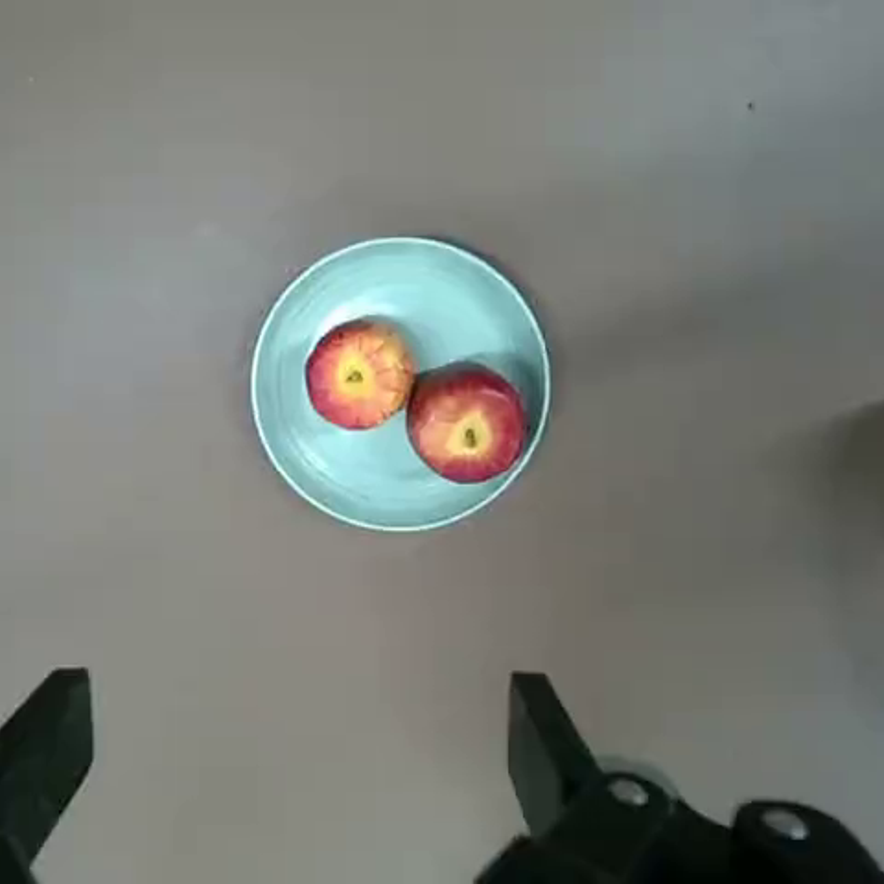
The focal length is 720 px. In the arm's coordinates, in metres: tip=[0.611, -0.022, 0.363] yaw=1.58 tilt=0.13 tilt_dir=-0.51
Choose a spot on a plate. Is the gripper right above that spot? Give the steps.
Plate: at (312, 472)
Where the gripper would land: (368, 419)
Error right in the image ≈ -0.041 m
Error up in the image ≈ -0.050 m
Image right, in the arm's axes = (cos(yaw), sin(yaw)) = (cos(1.58), sin(1.58)) = (-0.009, 1.000)
Image up, in the arm's axes = (-sin(yaw), cos(yaw)) = (-1.000, -0.009)
Move = error right × image right + error up × image up = -0.041 × (-0.009, 1.000) + (-0.050) × (-1.000, -0.009) = (0.050, -0.041) m
Goal = tip + move = (0.611, -0.022) + (0.050, -0.041) = (0.661, -0.063) m
Length of the move = √(0.050² + (-0.041)²) = 0.065 m
Lined up (within 0.02 m)? 0.065 ≥ 0.02, so no
